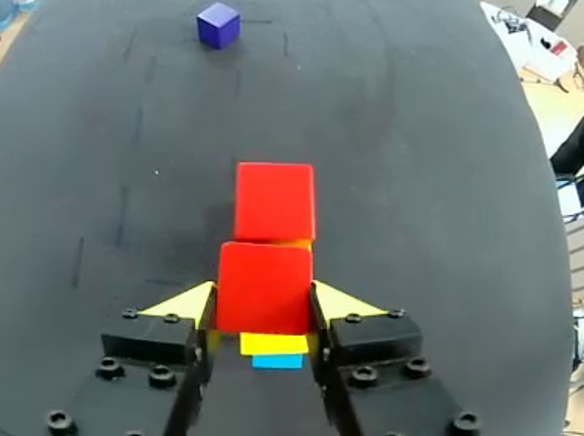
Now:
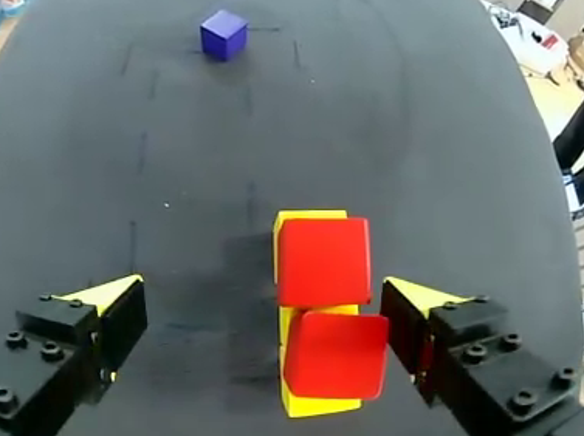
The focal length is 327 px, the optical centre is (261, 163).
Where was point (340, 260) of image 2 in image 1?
[282, 201]
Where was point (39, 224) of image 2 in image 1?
[40, 192]
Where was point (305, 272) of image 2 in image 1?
[250, 210]
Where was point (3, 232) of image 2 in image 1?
[7, 199]
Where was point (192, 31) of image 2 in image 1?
[190, 22]
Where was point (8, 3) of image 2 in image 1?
out of view
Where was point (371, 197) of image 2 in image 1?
[351, 181]
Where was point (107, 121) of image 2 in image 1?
[108, 101]
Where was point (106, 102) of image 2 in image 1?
[107, 85]
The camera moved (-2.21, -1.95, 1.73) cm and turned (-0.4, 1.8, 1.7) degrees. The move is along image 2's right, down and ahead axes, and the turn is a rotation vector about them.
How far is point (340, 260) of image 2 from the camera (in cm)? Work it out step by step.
In image 1: (282, 201)
Lens distortion: small
Corrected for the turn = (282, 201) rotated by (0.4, -1.8, -1.7) degrees = (273, 198)
Shift in x = 273 - 340 = -67 px
Pixels from centre = 273 - 261 = 12 px
Depth = (focal length · move right - pixels from centre · move ahead) / shift = (327 · (-2.21) - 12 · 1.73) / (-67) = (-722.67 - 20.76) / (-67) = -743.43 / (-67) = 11.1 cm
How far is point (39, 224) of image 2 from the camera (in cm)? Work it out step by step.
In image 1: (40, 192)
Lens distortion: too large to triangulate
Depth by eye ≈ 21.0 cm
